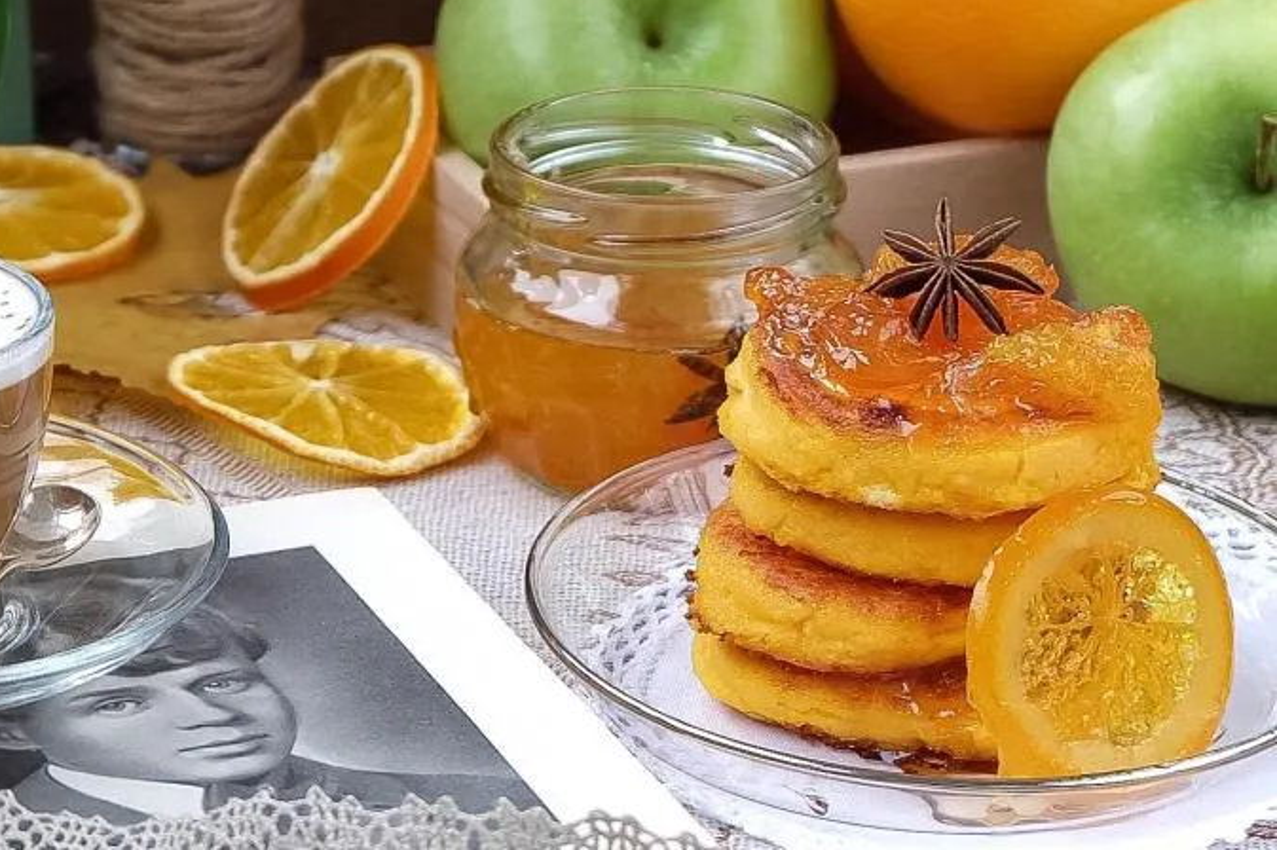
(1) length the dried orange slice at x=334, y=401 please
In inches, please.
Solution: 2.6
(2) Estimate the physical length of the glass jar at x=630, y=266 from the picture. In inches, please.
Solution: 3.4
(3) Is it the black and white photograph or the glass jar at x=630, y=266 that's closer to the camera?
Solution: black and white photograph
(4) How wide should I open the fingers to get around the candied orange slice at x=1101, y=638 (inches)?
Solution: 1.9
